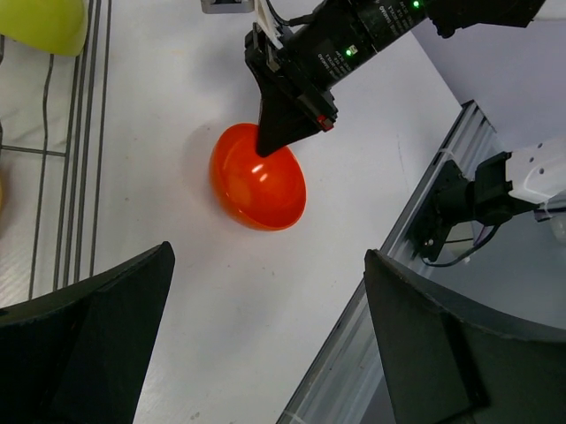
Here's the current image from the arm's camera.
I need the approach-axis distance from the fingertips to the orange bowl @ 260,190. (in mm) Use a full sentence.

Counting only the direction the gripper points, the orange bowl is ahead of the jaw tips by 185 mm.

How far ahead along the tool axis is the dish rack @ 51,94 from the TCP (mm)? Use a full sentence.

Measured along the approach axis, the fingertips are short of the dish rack by 207 mm.

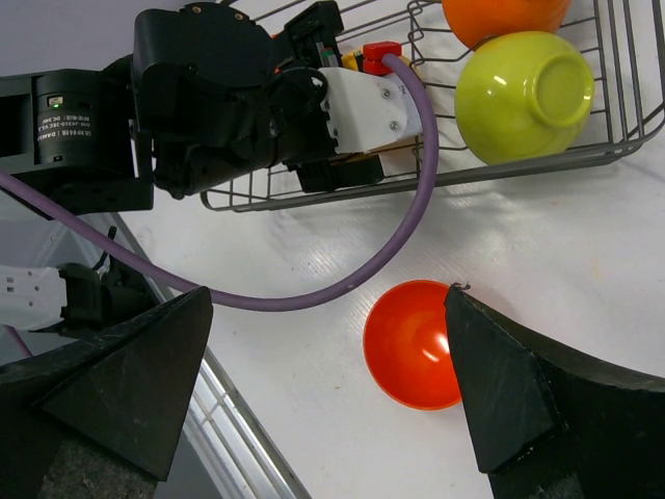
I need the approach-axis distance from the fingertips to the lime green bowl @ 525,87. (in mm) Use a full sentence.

Counting only the direction the gripper points, the lime green bowl @ 525,87 is ahead of the jaw tips by 190 mm.

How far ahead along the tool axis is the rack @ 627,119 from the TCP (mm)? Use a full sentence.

Measured along the approach axis, the fingertips are short of the rack by 232 mm.

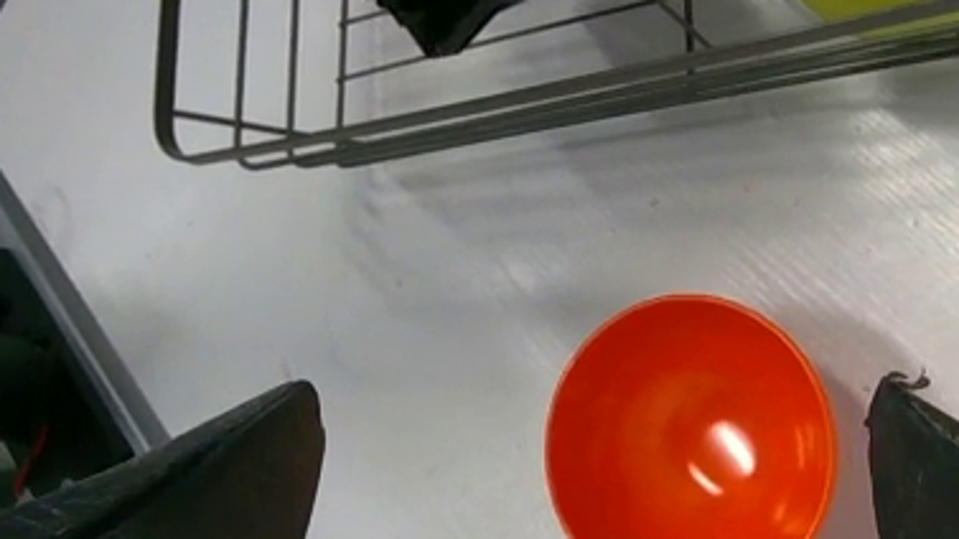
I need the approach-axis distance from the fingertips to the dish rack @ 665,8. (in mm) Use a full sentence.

Counting only the direction the gripper points, the dish rack is ahead of the jaw tips by 297 mm.

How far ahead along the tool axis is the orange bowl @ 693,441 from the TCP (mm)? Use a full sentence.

Measured along the approach axis, the fingertips are short of the orange bowl @ 693,441 by 125 mm.

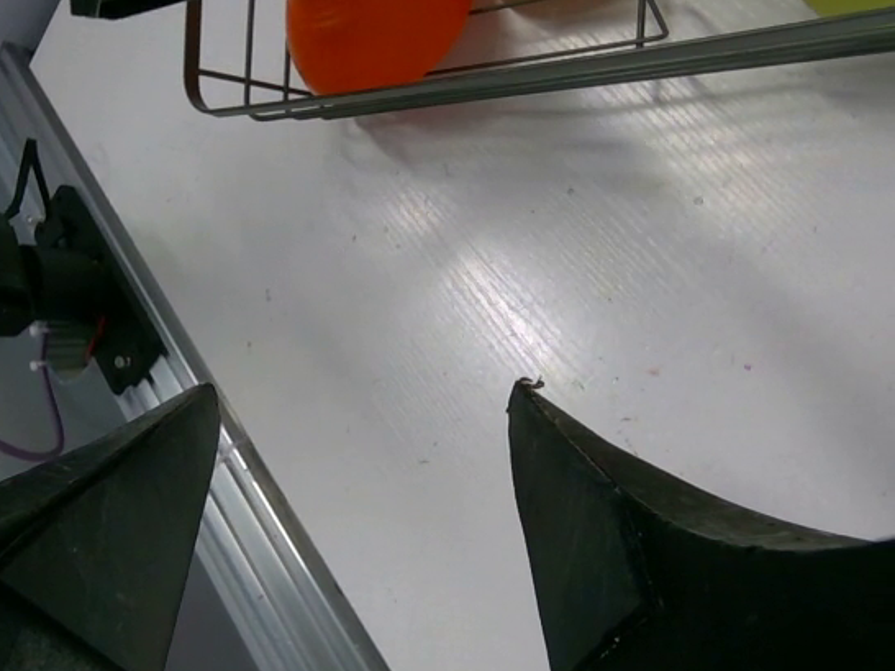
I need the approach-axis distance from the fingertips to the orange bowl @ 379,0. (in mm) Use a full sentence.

Counting only the direction the gripper points, the orange bowl @ 379,0 is ahead of the jaw tips by 245 mm.

